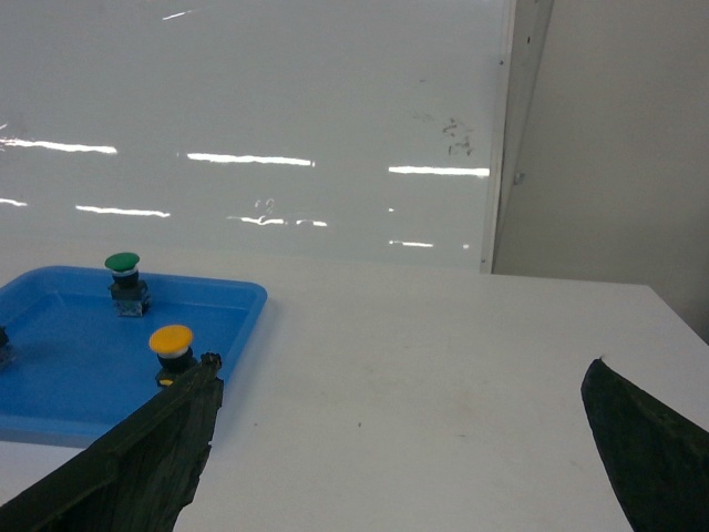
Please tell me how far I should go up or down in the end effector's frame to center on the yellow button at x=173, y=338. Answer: Shift 19.2 centimetres down.
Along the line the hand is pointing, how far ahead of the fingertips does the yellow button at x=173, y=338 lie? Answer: Looks like 25.1 centimetres.
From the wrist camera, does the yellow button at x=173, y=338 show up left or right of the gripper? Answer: Left.
